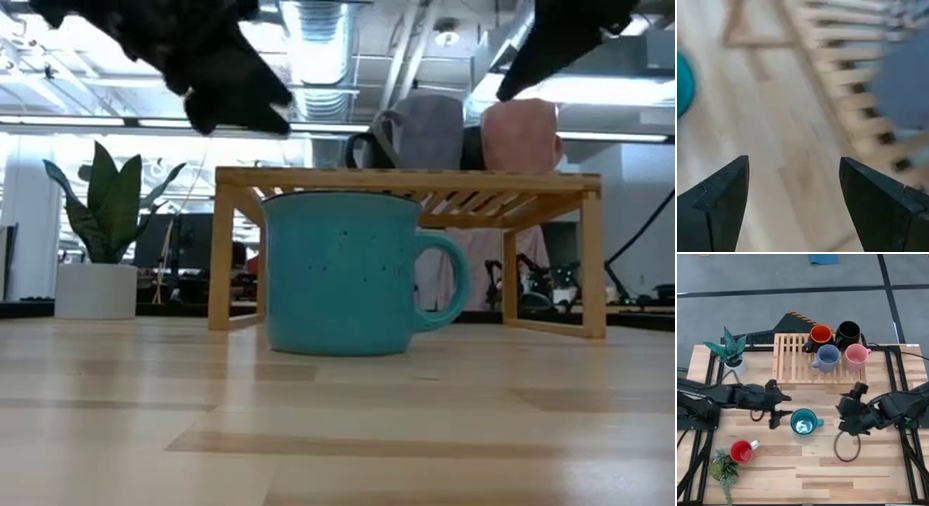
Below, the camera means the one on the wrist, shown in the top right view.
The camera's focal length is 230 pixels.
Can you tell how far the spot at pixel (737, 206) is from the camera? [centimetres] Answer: 8.2 centimetres.
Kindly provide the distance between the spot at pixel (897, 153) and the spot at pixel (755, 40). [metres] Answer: 0.320 metres.
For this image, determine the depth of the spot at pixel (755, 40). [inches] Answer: 16.3 inches.
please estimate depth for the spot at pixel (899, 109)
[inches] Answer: 8.9 inches.
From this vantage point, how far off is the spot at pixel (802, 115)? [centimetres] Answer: 40.7 centimetres.
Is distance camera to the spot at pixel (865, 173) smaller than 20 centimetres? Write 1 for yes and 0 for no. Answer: 1
